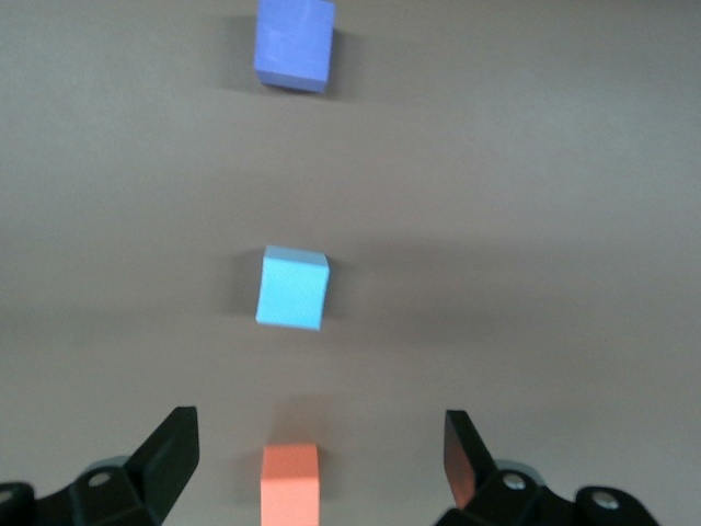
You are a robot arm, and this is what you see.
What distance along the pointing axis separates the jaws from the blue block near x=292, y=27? About 20.5 centimetres along the axis.
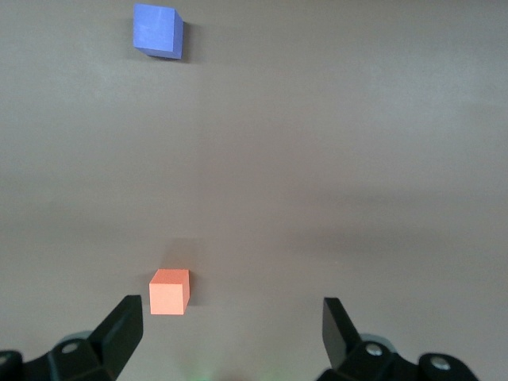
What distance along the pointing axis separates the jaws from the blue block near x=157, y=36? About 32.6 centimetres along the axis.
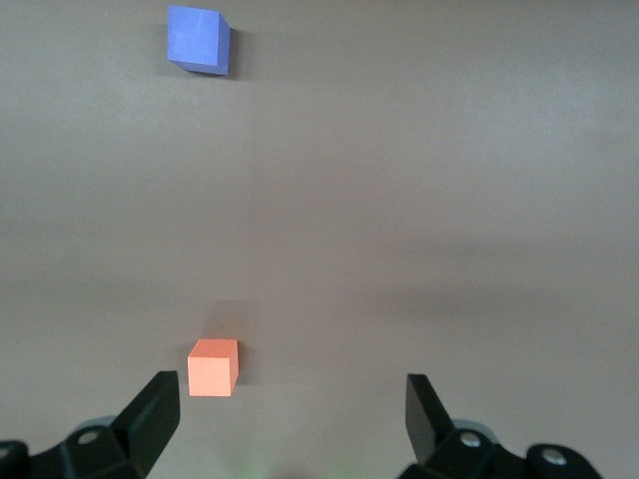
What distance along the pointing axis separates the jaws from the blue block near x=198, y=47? About 32.7 centimetres along the axis.
